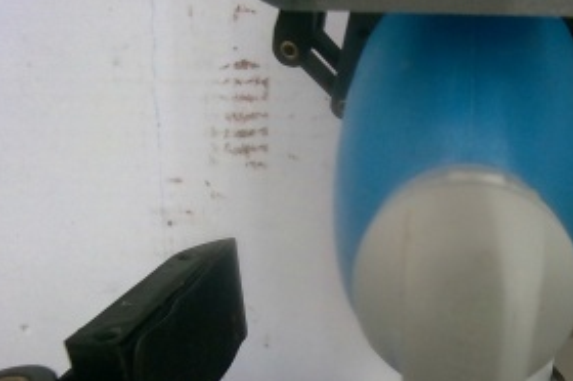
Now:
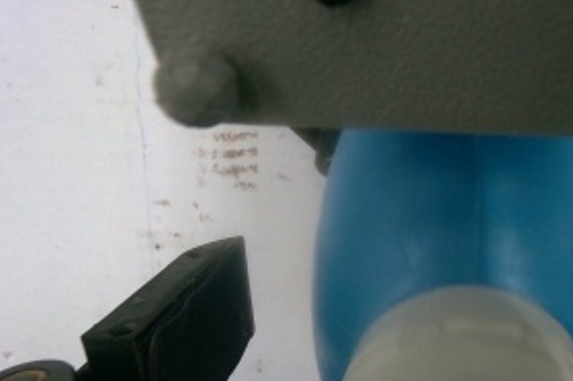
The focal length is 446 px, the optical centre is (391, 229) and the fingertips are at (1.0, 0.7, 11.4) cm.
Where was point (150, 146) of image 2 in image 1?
[164, 125]
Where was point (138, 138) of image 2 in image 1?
[152, 117]
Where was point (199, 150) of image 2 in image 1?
[211, 130]
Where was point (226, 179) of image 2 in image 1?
[237, 158]
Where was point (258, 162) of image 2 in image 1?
[269, 142]
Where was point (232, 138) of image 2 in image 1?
[243, 118]
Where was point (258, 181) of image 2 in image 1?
[268, 160]
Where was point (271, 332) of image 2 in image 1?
[277, 311]
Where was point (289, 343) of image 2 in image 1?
[296, 320]
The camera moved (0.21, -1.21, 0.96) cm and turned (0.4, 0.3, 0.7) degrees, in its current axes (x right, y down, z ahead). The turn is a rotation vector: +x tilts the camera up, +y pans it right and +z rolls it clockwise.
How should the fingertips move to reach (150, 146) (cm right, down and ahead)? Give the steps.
In image 1: (164, 125)
Lens distortion: small
Without the rotation = (164, 125) rotated by (-0.4, -0.3, -0.7) degrees = (160, 131)
Parallax in y = 131 − 146 = -15 px
Pixels from centre = 131 − 229 = -98 px
Depth = (focal length × move down − pixels from centre × move ahead) ÷ parallax = (446 × (-1.21) − (-98) × 0.96) ÷ (-15) = (-539.66 − (-94.08)) ÷ (-15) = -445.58 ÷ (-15) = 29.7 cm
Right of the camera ≈ -16.2 cm
Down from the camera ≈ -5.6 cm
Offset = (right, down, depth) − fingertips = (-16.2, -5.6, 29.7) − (1.0, 0.7, 11.4) = (-17.2, -6.3, 18.3) cm
Between the fingers? no
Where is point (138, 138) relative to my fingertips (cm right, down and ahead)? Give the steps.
In image 1: (152, 117)
Lens distortion: small
Without the rotation = (152, 117) rotated by (-0.4, -0.3, -0.7) degrees = (148, 123)
Parallax in y = 123 − 138 = -15 px
Pixels from centre = 123 − 229 = -106 px
Depth = (focal length × move down − pixels from centre × move ahead) ÷ parallax = (446 × (-1.21) − (-106) × 0.96) ÷ (-15) = (-539.66 − (-101.76)) ÷ (-15) = -437.9 ÷ (-15) = 29.2 cm
Right of the camera ≈ -16.7 cm
Down from the camera ≈ -6.1 cm
Offset = (right, down, depth) − fingertips = (-16.7, -6.1, 29.2) − (1.0, 0.7, 11.4) = (-17.7, -6.8, 17.8) cm
Between the fingers? no
